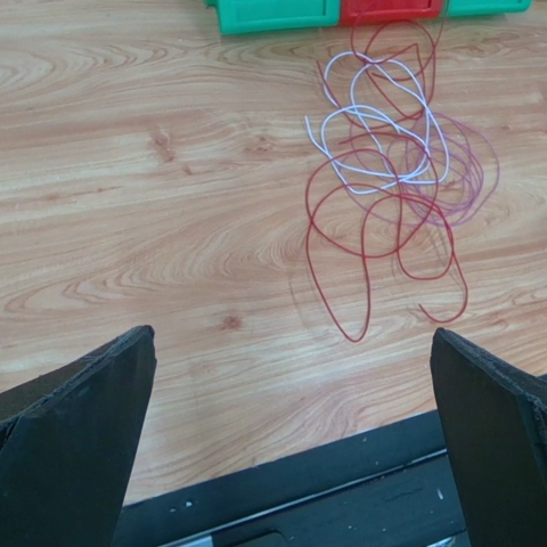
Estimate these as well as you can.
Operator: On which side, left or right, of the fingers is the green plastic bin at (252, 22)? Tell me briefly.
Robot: Left, that's it.
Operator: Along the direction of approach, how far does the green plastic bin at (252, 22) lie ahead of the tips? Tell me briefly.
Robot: 39.6 centimetres in the pointing direction.
